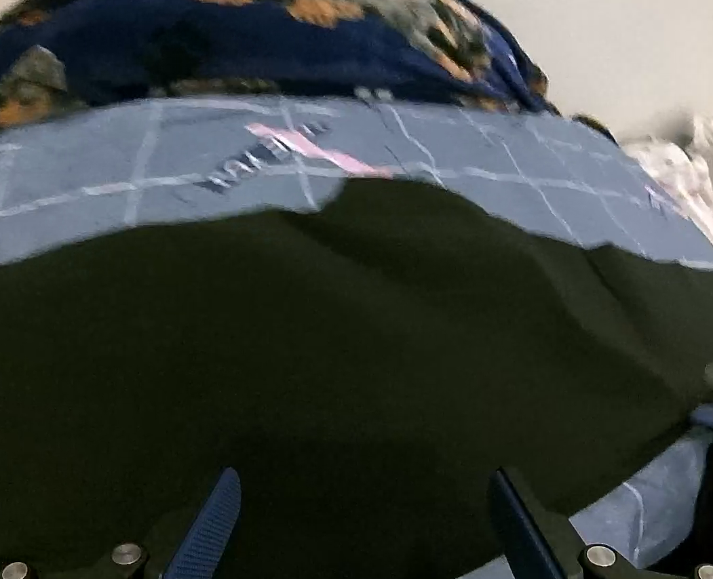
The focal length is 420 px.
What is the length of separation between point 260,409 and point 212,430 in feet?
0.071

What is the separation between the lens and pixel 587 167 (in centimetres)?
52.8

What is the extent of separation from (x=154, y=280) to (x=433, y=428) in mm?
142

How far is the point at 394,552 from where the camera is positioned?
0.456ft

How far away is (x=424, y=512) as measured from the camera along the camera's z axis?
15.2 cm

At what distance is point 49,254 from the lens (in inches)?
6.34

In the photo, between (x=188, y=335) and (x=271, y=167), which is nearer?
(x=188, y=335)

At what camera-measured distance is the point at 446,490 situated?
6.28 inches

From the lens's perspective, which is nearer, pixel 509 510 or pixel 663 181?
pixel 509 510

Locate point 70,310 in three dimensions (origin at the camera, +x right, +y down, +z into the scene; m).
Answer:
(-0.123, 0.004, 0.149)

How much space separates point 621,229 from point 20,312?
545mm

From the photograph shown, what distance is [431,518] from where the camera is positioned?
0.495 feet

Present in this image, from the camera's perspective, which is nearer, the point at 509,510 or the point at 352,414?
the point at 509,510

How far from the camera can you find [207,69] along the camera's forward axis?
360 millimetres

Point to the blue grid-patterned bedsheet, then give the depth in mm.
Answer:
(429, 158), 382 mm

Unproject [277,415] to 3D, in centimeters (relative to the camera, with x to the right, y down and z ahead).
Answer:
(-3.2, 5.0, 15.9)

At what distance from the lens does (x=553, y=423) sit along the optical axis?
197 mm

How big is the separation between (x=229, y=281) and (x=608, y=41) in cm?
98.0
